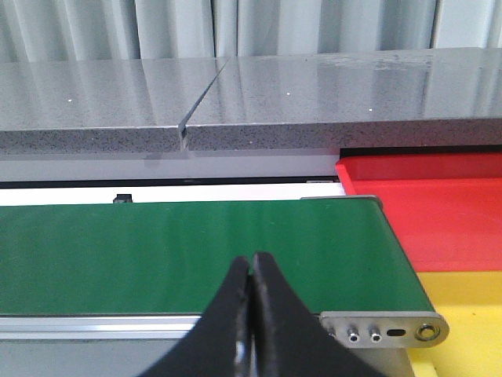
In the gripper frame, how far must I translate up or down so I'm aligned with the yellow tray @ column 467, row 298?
down: 5.6in
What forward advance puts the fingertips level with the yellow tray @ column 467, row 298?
roughly 7.2in
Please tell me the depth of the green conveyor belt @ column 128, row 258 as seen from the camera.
roughly 12.4in
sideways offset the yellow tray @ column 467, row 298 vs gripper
right: 7.3in
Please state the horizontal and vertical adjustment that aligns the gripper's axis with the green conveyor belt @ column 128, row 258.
left: 4.0in, down: 3.9in
